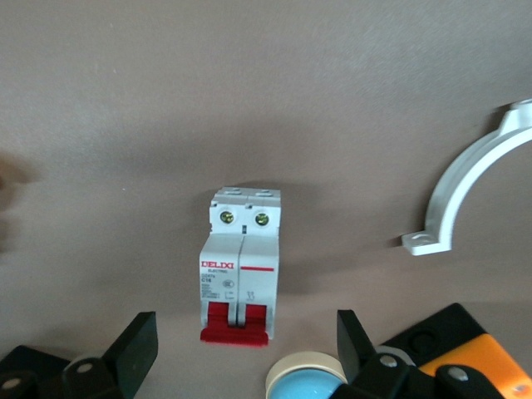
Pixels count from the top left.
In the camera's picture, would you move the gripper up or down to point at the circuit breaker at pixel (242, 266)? up
